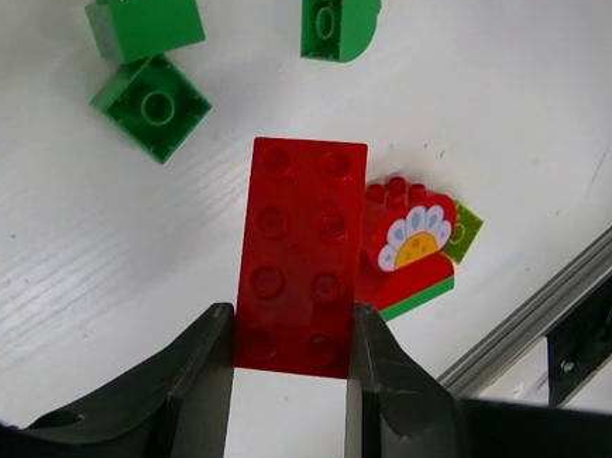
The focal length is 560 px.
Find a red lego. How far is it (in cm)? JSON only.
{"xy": [306, 185], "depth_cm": 15.0}
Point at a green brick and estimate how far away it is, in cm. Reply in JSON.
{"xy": [150, 100], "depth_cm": 21.2}
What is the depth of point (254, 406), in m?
0.33
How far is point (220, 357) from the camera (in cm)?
12.1
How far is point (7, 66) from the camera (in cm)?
19.7
